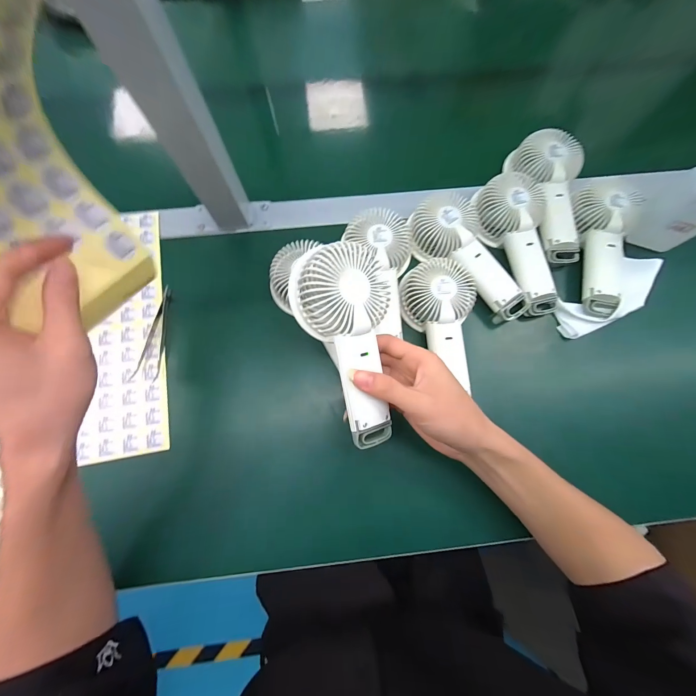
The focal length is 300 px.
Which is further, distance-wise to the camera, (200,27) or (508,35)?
(508,35)

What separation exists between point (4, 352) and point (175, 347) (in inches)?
7.38

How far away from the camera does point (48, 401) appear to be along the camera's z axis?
0.194 m

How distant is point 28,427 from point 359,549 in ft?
0.997

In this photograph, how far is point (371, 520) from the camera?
0.328m

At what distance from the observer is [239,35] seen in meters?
0.521

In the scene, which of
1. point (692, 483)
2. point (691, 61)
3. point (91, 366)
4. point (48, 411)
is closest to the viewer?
point (48, 411)

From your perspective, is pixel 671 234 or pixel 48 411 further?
pixel 671 234

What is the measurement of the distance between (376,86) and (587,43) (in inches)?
30.25

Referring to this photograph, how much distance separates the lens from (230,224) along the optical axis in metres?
0.382

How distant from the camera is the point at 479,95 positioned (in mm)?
1180

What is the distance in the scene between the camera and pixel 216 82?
1.832 ft

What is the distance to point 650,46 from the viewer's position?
781 mm

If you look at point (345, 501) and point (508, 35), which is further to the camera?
point (508, 35)

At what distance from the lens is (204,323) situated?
14.95 inches

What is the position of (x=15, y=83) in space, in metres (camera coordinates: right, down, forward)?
(-0.190, -0.151, 0.171)

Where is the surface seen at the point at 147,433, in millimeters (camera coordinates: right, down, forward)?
(-226, 96, 337)

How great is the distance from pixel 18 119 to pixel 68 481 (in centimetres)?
23.9

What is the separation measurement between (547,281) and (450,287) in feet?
0.425

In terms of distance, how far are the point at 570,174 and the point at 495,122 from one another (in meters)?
1.093

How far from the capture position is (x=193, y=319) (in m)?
0.376

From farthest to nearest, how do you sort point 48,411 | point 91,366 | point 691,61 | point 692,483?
point 691,61
point 692,483
point 91,366
point 48,411

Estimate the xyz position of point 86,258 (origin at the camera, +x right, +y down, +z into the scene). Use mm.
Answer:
(-202, -69, 231)
